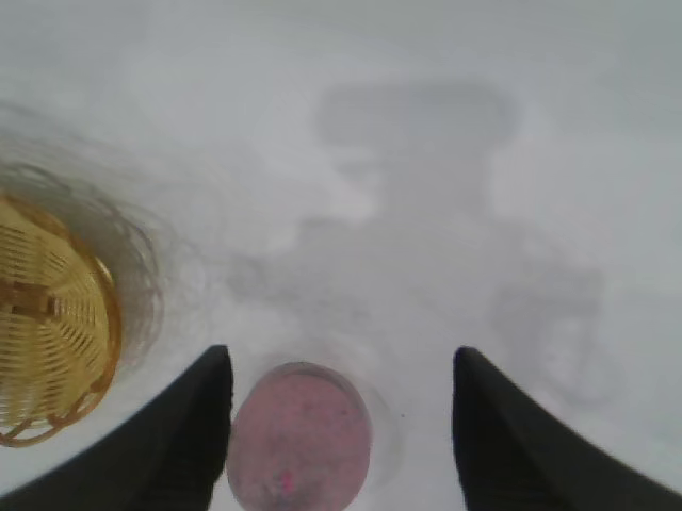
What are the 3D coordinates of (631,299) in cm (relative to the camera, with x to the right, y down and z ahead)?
(12.0, 2.3, 23.2)

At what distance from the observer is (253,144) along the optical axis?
9.59 inches

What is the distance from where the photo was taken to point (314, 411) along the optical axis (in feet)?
0.71

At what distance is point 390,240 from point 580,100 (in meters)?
0.10

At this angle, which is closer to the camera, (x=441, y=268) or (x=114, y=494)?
(x=114, y=494)

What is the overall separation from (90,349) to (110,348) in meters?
0.02

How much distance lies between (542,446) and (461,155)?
0.17m

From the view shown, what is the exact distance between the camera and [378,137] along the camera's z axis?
237 mm

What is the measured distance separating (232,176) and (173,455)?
0.17 m

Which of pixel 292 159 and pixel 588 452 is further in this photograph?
pixel 292 159

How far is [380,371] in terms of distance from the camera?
24.7cm

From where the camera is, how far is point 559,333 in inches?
9.31

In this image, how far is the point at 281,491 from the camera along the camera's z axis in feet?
0.68

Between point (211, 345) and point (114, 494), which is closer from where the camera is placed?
point (114, 494)

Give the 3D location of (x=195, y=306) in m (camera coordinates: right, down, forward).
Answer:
(-0.069, 0.029, 0.254)

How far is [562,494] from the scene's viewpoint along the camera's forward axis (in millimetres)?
69

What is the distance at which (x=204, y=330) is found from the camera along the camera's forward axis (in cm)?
25.5

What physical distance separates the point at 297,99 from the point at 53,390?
169 mm

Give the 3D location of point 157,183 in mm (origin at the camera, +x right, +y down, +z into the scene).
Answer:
(-85, -28, 250)

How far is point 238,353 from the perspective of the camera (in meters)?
0.25

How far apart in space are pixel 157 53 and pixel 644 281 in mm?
231
